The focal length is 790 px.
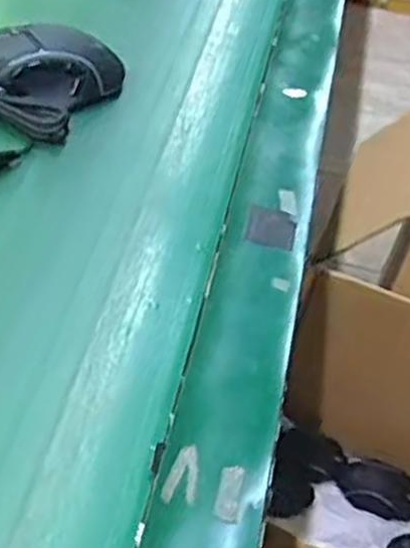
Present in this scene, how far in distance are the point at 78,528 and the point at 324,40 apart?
455 mm

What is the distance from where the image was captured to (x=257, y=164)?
53.5 cm

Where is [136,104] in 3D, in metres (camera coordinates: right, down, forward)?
(-0.050, -0.121, 0.574)

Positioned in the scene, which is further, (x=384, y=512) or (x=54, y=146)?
(x=384, y=512)

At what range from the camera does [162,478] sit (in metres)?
0.351

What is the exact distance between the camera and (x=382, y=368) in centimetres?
103.9

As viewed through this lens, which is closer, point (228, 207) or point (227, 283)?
point (227, 283)

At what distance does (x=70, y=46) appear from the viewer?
541 mm

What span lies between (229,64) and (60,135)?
0.159 metres

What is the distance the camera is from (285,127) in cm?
58.0

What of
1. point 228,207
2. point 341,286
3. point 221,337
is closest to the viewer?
point 221,337

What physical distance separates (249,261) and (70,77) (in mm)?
185

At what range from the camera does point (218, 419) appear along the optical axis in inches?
14.84

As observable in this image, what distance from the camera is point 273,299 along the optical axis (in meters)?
0.443

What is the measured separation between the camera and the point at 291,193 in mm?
510

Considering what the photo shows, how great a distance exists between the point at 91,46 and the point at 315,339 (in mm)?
597

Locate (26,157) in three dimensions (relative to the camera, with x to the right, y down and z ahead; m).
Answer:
(-0.114, -0.074, 0.500)

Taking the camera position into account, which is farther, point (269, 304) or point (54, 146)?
point (54, 146)

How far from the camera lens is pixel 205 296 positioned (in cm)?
44.3

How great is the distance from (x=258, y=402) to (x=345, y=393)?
716 millimetres

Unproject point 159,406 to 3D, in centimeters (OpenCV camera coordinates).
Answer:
(-2.2, 6.5, 37.9)

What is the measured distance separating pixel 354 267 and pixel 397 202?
0.673ft

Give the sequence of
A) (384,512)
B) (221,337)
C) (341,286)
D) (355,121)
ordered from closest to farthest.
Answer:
(221,337), (341,286), (384,512), (355,121)
